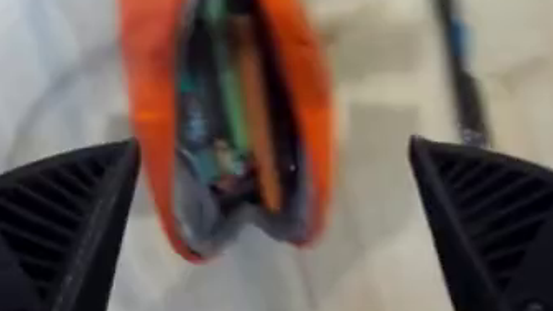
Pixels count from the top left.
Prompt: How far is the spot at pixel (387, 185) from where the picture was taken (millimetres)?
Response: 387 mm.

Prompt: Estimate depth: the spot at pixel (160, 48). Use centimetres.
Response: 26.2 cm.

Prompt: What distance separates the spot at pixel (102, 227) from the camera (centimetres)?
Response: 15.1 cm.

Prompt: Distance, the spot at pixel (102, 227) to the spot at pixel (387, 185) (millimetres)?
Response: 262 mm.

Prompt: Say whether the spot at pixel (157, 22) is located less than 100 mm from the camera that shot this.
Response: No.

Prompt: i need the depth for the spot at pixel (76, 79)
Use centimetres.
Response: 34.9 cm.

